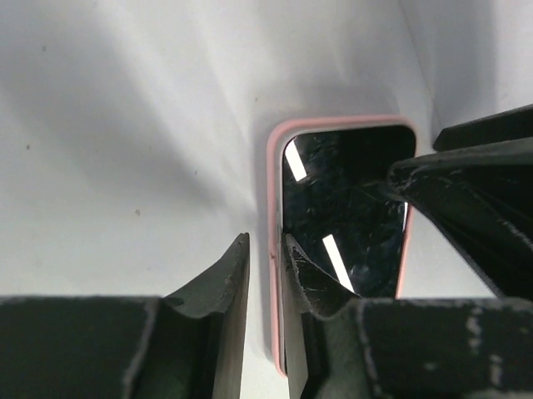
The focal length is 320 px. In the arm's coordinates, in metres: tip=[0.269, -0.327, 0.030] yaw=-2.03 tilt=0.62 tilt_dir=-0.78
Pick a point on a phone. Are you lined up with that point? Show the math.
Phone: pixel (328, 164)
Going straight down, the gripper lands at: (257, 224)
Error right in the picture: about 0.032 m
Error up in the picture: about 0.030 m
Picture right, in the arm's axes = (cos(yaw), sin(yaw)) = (cos(-2.03), sin(-2.03)) = (-0.443, -0.896)
Picture up, in the arm's axes = (-sin(yaw), cos(yaw)) = (0.896, -0.443)
Move = error right * picture right + error up * picture up = 0.032 * (-0.443, -0.896) + 0.030 * (0.896, -0.443) = (0.013, -0.042) m
New position = tip + move = (0.269, -0.327) + (0.013, -0.042) = (0.282, -0.369) m
Distance to move = sqrt(0.013^2 + (-0.042)^2) = 0.044 m
Lined up (within 0.02 m)? 0.044 >= 0.02, so no
